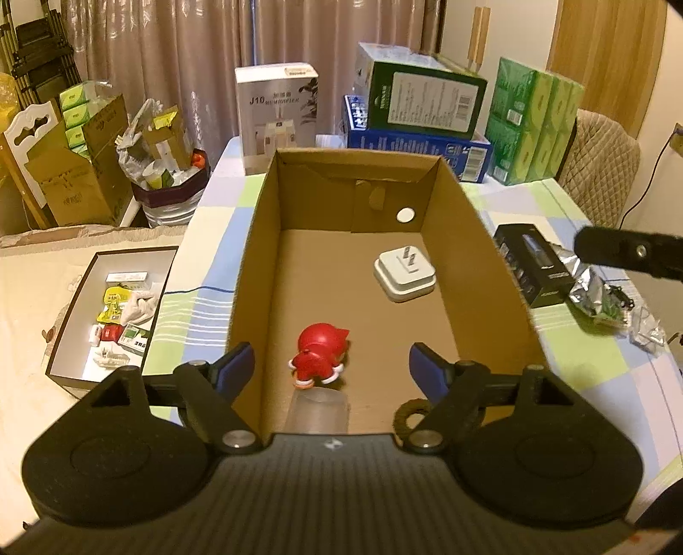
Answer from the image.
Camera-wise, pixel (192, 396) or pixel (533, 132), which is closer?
Pixel (192, 396)
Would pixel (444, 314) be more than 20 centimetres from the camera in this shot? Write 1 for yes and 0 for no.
1
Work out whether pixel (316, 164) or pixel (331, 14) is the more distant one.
Pixel (331, 14)
